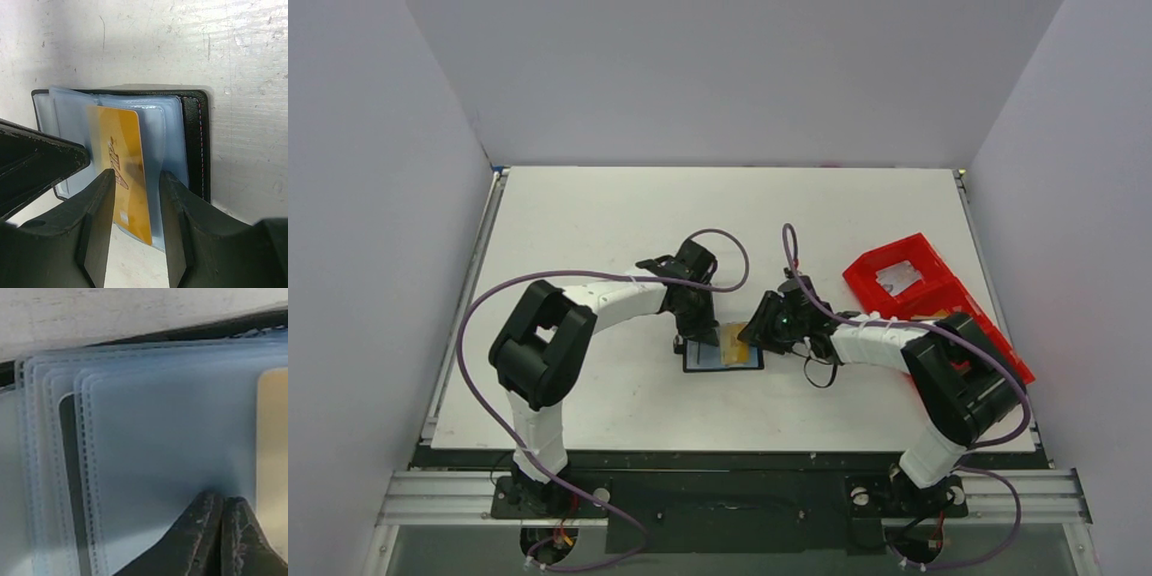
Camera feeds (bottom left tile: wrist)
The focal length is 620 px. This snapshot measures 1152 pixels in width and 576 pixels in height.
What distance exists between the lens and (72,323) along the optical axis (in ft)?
0.39

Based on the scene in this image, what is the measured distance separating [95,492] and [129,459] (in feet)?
0.04

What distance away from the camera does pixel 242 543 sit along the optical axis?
0.10m

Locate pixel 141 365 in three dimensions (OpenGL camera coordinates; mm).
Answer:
(0, 13, -124)

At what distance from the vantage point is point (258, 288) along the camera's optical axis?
12.5cm

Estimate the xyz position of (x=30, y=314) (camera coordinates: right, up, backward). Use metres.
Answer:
(-0.020, 0.021, -0.116)

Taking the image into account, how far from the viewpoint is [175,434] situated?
133 millimetres

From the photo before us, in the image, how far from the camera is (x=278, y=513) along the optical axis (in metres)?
0.15

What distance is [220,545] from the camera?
11.2 centimetres

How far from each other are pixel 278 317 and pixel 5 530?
0.240 feet

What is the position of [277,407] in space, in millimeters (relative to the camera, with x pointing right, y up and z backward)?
(30, 5, -134)

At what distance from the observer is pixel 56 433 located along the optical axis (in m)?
0.13

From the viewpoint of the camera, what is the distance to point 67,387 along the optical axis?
0.12 meters

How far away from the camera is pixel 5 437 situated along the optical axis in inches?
4.93

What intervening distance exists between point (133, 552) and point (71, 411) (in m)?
0.04
